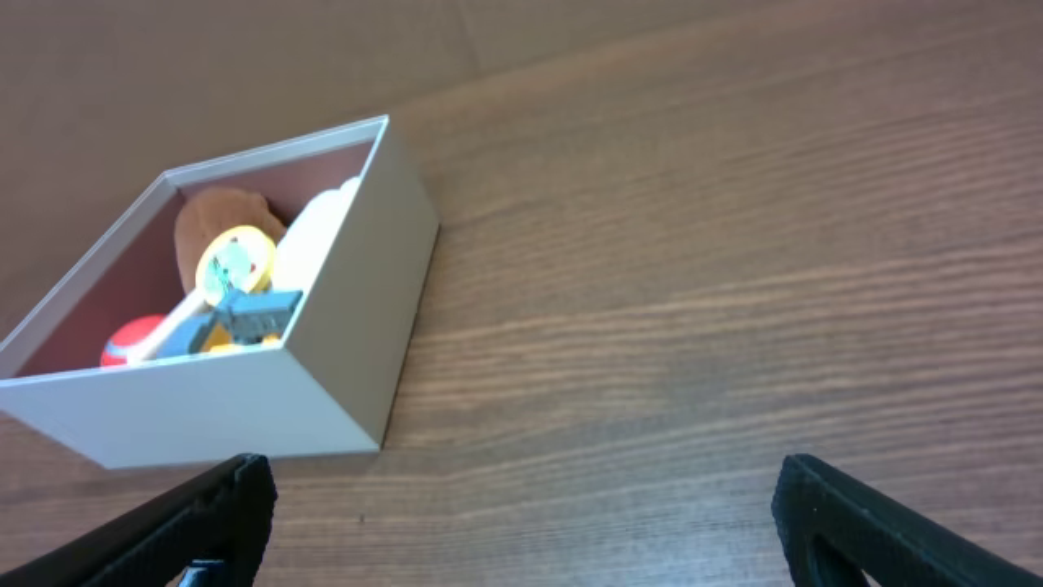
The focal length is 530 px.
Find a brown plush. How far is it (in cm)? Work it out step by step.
Position in the image: (222, 209)
Edge pixels: (176, 251), (266, 201)
Apparent size = sqrt((266 - 176)^2 + (251 - 201)^2) = 103 px
Physical size ≈ 6.8 cm
Distance from the camera = focal length * physical size / apparent size = 530 * 6.8 / 103 = 35.0 cm
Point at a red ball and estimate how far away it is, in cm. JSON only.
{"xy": [132, 333], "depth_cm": 31.3}
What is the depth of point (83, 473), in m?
0.331
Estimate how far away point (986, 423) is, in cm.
20.6
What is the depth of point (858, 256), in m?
0.278
